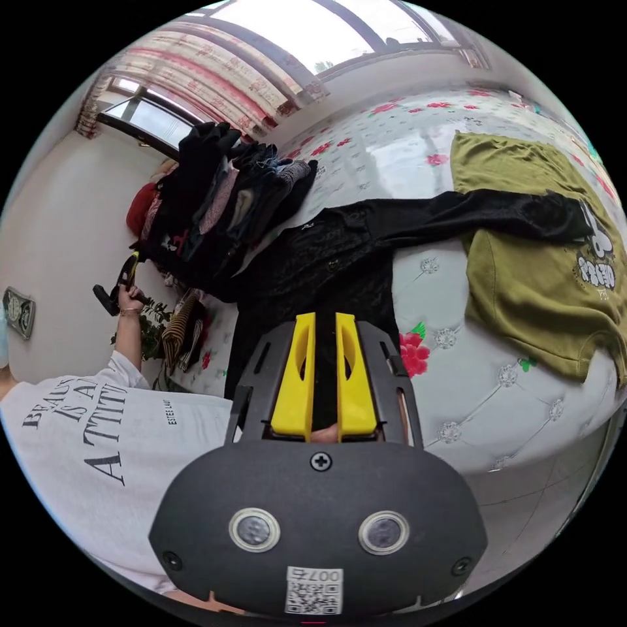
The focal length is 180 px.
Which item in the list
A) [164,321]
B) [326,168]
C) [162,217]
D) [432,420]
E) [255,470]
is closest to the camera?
[255,470]

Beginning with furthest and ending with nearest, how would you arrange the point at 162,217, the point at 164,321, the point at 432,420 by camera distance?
the point at 164,321 → the point at 162,217 → the point at 432,420

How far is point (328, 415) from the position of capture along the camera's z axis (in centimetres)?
33.2

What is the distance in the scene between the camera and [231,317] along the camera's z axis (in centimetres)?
71.0

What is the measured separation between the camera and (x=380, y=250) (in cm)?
36.3

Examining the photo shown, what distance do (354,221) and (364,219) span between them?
0.102ft

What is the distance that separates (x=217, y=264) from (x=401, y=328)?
0.86 m

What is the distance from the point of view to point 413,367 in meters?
0.28

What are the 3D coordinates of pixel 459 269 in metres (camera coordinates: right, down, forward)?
(0.273, -0.091, 0.272)

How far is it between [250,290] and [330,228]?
14.20 inches

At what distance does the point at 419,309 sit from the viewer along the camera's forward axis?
301 millimetres

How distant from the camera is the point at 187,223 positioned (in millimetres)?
608

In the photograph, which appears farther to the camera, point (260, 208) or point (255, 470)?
point (260, 208)

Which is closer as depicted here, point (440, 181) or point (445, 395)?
point (445, 395)

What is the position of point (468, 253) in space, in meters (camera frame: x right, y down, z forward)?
(0.297, -0.123, 0.263)

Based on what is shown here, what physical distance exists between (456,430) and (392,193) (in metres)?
0.57

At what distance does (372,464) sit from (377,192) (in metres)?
0.62

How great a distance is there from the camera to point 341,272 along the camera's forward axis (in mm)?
420

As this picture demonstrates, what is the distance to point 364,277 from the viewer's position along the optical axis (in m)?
0.39

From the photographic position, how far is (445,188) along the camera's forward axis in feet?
1.07

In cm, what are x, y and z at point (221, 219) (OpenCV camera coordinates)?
(-37.7, -40.2, 63.3)

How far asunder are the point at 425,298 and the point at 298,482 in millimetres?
345
